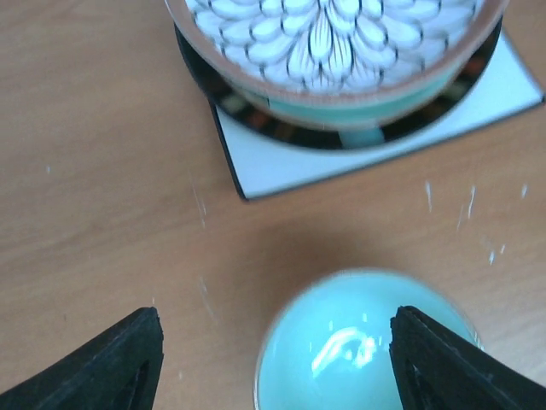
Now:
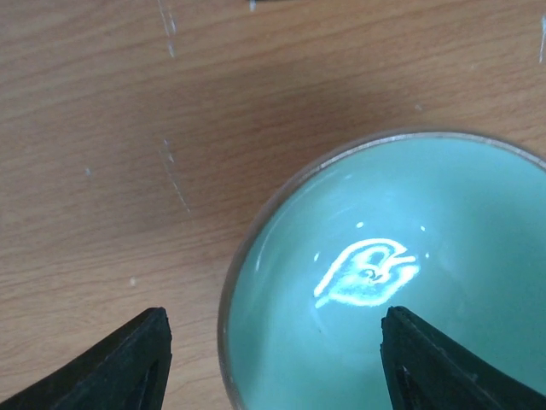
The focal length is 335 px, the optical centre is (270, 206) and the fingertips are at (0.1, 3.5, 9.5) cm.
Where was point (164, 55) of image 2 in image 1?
[199, 227]
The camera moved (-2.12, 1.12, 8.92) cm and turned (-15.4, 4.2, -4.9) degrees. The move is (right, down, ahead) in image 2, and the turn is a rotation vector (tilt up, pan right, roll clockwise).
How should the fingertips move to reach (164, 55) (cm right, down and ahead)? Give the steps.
Match in image 1: (199, 227)
Lens distortion: small
With the camera's turn undone = (199, 227) rotated by (15.4, -4.2, 4.9) degrees = (173, 128)
Parallax in y = 128 - 55 = 73 px
Pixels from centre = 128 - 206 = -78 px
Depth = (focal length * move down - pixels from centre * move ahead) / parallax = (335 * 1.12 - (-78) * 8.92) / 73 = (375.2 - (-695.76)) / 73 = 1070.96 / 73 = 14.7 cm
Right of the camera = (x - centre x) * depth / focal length = (164 - 270) * 14.7 / 335 = -4.7 cm
Down from the camera = (y - centre y) * depth / focal length = (55 - 206) * 14.7 / 335 = -6.6 cm
From the fingertips = (right, down, depth) - fingertips = (-4.7, -6.6, 14.7) - (0.1, 3.5, 9.5) = (-4.8, -10.1, 5.2) cm
If I closed now, would that point be between the fingertips? no
